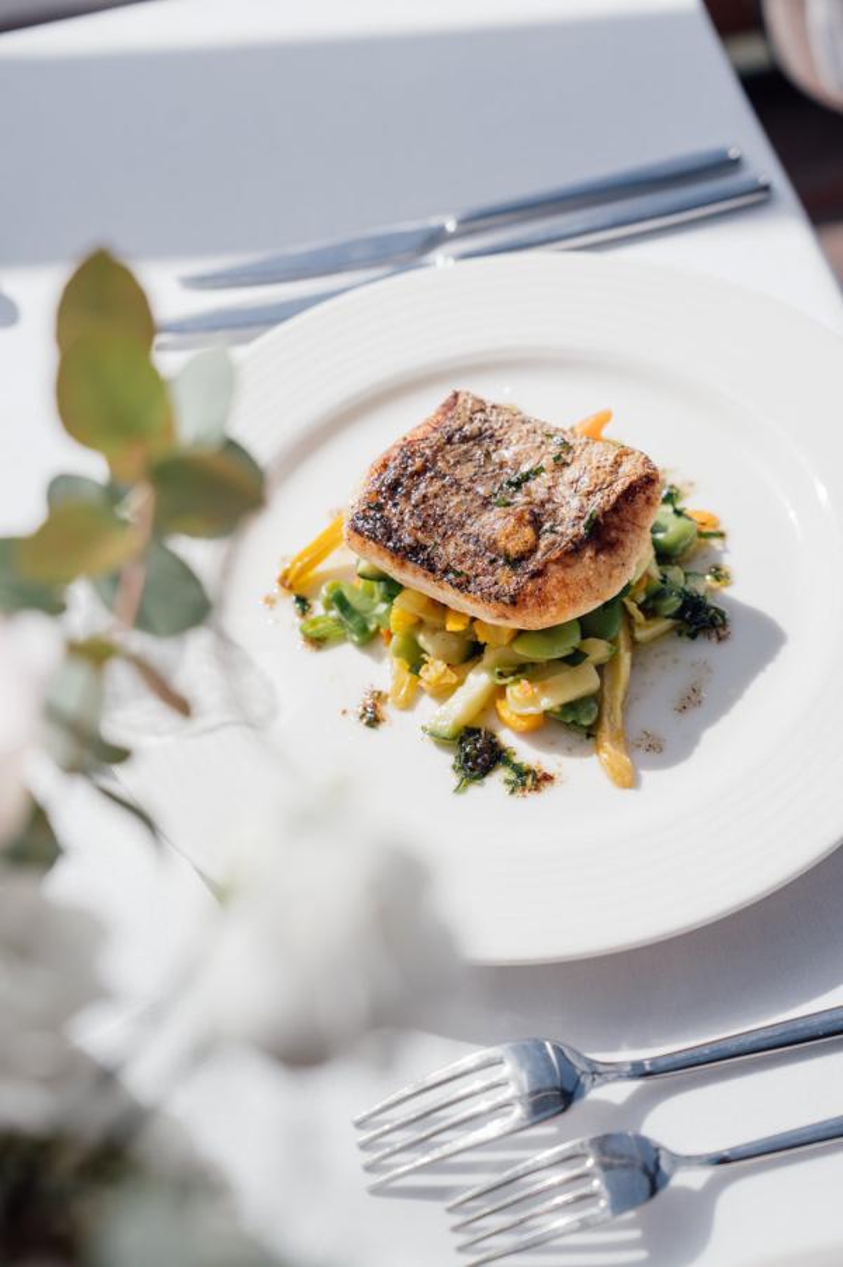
Operator: Can you tell how far the chopped herbs at pixel column 488, row 761 is from the camera in cm? A rough figure will do.
Robot: 53
Operator: Tell me which of the silver cutlery at pixel column 500, row 243 and the seared fish fillet sits nearer to the lens.
Robot: seared fish fillet
Operator: What is the distance between the camera and the vegetable medley in cm? A rough figure will do.
Robot: 56
Operator: Find the depth of pixel column 772, row 400. (in cm) A rough figure will do.
Robot: 59
Operator: What is the depth value of pixel column 10, row 415 in cm? A rough figure will do.
Robot: 63
Operator: What distance separates pixel column 495, row 422 from the camera in cm? A rough figure will do.
Robot: 57
Operator: Estimate depth: pixel column 429, row 471. (in cm) A rough figure will do.
Robot: 56
